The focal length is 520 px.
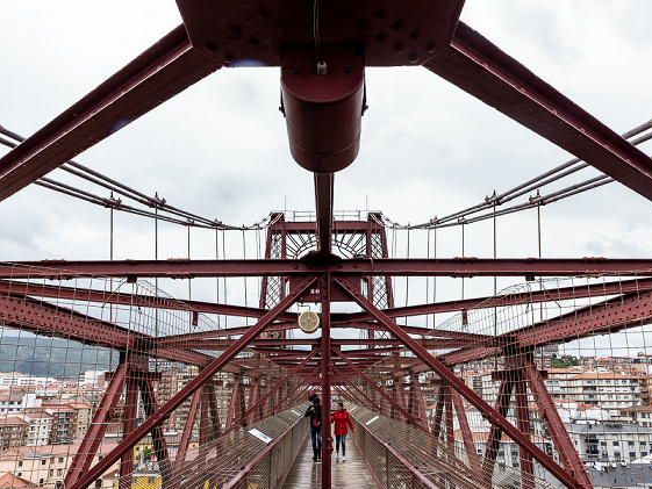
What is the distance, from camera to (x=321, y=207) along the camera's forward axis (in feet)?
16.6

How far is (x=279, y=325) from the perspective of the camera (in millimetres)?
11824

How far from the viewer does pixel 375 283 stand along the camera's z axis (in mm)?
32938

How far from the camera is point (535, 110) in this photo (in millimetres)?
3042

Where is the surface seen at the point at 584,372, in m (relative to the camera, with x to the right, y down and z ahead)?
(2.66, 1.32, 5.32)

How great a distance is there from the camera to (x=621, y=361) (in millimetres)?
5162

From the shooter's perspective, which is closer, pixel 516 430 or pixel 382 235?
pixel 516 430

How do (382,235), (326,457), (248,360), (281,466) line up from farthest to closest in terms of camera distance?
(382,235)
(248,360)
(281,466)
(326,457)

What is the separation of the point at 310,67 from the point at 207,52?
1.74 feet

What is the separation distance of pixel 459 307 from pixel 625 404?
3738 mm

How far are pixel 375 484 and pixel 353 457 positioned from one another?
8001 millimetres

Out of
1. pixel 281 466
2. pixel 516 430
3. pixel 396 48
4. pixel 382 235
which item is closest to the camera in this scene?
pixel 396 48

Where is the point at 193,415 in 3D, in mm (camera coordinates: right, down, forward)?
(-3124, 4031, 12274)

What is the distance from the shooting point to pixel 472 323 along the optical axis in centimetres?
810

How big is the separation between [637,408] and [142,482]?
20.4 ft

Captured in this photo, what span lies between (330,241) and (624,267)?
391 centimetres

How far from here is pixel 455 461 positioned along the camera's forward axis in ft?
24.0

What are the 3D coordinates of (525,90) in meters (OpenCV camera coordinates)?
(1.16, -0.90, 3.00)

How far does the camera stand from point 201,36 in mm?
2399

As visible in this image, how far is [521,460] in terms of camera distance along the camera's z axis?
8.63 metres

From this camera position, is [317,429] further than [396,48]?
Yes

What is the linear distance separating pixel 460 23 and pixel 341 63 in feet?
2.45

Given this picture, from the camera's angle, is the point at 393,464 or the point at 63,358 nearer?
the point at 63,358
